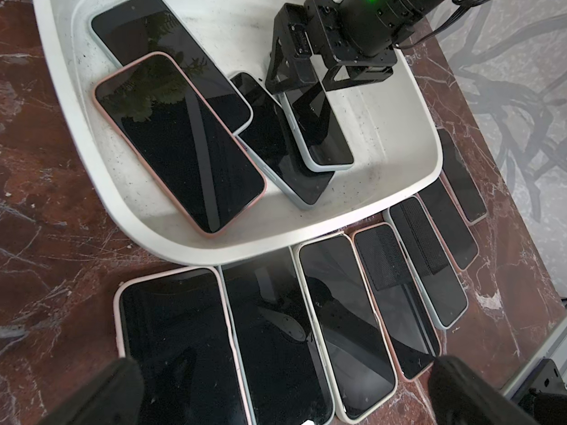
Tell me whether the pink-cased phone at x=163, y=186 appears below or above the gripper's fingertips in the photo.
above
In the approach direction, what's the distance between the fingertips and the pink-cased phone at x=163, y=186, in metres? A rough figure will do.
0.16 m
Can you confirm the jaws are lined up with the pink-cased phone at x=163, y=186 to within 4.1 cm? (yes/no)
no
